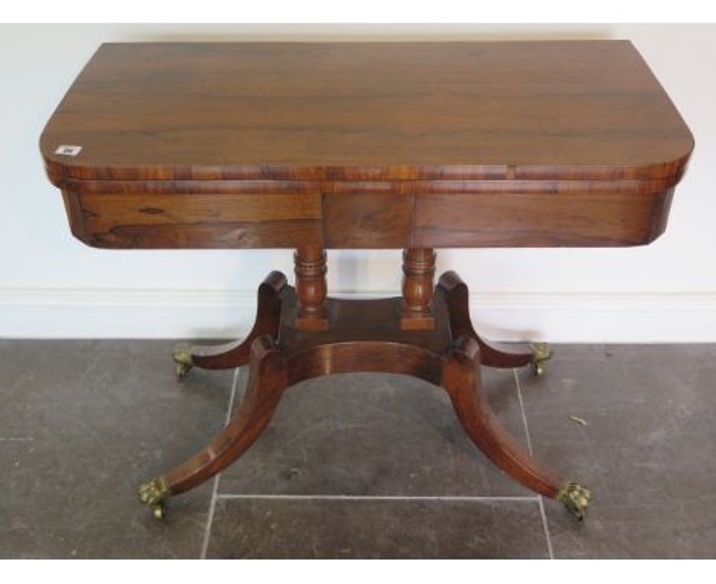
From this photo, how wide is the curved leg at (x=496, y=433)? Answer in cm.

~5.3 centimetres

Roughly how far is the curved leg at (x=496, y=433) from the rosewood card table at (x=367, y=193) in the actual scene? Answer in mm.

~575 millimetres

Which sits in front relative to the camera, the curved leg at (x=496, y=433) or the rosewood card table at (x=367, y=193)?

The rosewood card table

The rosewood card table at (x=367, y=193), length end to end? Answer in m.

~0.857 metres

